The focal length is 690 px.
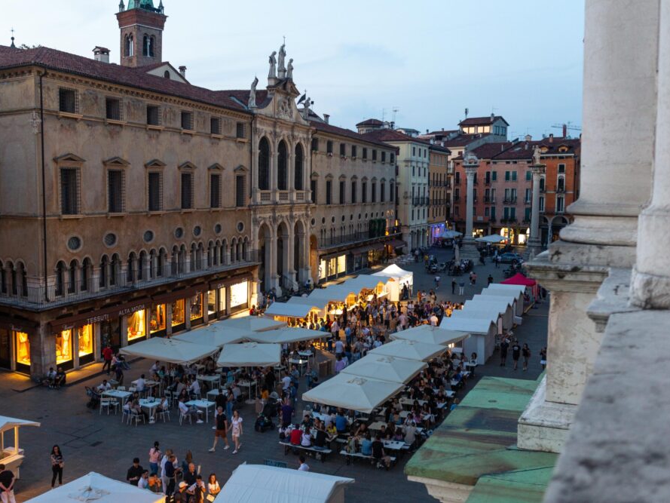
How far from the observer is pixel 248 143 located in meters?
40.8

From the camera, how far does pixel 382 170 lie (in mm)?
66807

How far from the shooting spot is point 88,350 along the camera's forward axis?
28337mm

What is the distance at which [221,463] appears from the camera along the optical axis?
1826 cm

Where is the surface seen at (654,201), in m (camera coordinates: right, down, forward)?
(2.27, -0.35, 4.91)

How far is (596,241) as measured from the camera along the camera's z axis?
7.10 metres

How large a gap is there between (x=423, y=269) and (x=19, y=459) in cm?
4780

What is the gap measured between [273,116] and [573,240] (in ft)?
123

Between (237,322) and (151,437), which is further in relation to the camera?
(237,322)

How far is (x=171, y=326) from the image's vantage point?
1319 inches

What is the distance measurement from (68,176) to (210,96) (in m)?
12.6

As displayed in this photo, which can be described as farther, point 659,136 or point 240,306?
point 240,306

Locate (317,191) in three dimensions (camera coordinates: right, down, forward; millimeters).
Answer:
(-1293, -4436, 51207)

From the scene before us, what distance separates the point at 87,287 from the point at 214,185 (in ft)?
37.3

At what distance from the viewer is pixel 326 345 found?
104 feet

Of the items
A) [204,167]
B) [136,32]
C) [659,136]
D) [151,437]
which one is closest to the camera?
[659,136]

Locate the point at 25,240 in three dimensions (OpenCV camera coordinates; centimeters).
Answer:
(-1213, -41, 2680)

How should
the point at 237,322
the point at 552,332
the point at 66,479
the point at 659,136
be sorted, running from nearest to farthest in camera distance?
the point at 659,136
the point at 552,332
the point at 66,479
the point at 237,322

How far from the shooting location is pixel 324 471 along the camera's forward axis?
17.7 metres

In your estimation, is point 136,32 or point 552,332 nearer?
point 552,332

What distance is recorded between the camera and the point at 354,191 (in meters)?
59.6

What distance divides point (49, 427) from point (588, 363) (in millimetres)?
18477

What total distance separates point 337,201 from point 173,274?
2313cm
